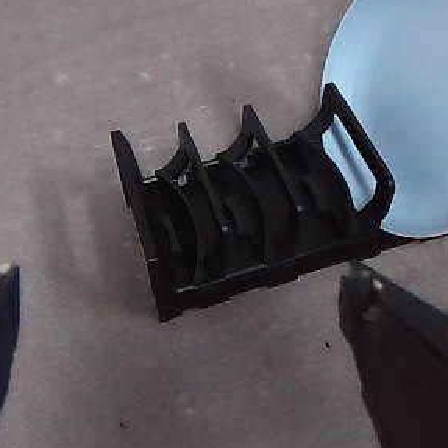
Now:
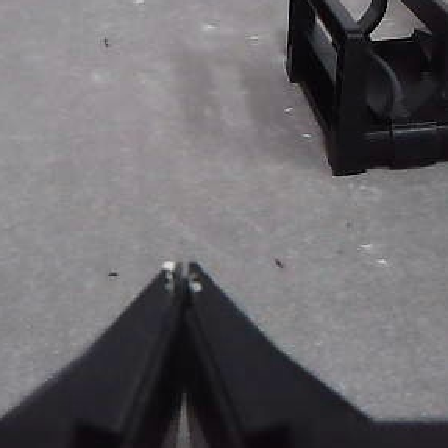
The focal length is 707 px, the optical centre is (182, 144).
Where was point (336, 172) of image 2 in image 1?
[161, 318]
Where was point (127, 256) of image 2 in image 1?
[17, 436]
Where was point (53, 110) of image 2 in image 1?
out of view
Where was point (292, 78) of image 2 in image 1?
[128, 203]
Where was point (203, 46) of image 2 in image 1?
[55, 163]
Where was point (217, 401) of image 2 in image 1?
on the gripper
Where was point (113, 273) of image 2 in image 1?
out of view
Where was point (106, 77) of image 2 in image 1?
out of view
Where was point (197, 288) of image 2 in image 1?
on the gripper
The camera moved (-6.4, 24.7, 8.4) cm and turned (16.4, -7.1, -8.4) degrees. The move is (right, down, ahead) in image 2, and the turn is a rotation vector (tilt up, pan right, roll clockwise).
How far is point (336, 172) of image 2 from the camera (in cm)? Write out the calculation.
In image 1: (161, 318)
Lens distortion: small
Without the rotation = (161, 318) rotated by (-16.4, 7.1, 8.4) degrees = (207, 557)
Shift in y = 557 - 172 = 385 px
Pixels from centre = 557 - 144 = 413 px
Depth = (focal length * move down - pixels from centre * move ahead) / shift = (707 * 24.7 - 413 * 8.4) / 385 = (17462.9 - 3469.2) / 385 = 13993.7 / 385 = 36.3 cm
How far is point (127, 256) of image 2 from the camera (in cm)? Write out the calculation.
In image 1: (17, 436)
Lens distortion: small
Without the rotation = (17, 436) rotated by (-16.4, 7.1, 8.4) degrees = (24, 672)
Shift in y = 672 - 256 = 416 px
Pixels from centre = 672 - 144 = 528 px
Depth = (focal length * move down - pixels from centre * move ahead) / shift = (707 * 24.7 - 528 * 8.4) / 416 = (17462.9 - 4435.2) / 416 = 13027.7 / 416 = 31.3 cm
